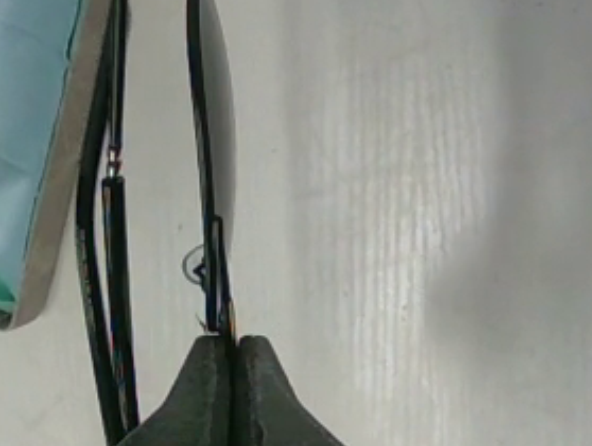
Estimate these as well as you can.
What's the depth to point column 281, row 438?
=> About 3.7 in.
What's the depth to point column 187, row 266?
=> About 11.6 in.
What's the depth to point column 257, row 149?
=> About 10.8 in.
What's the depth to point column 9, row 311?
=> About 12.8 in.
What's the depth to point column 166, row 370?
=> About 12.2 in.
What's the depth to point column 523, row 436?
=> About 9.7 in.
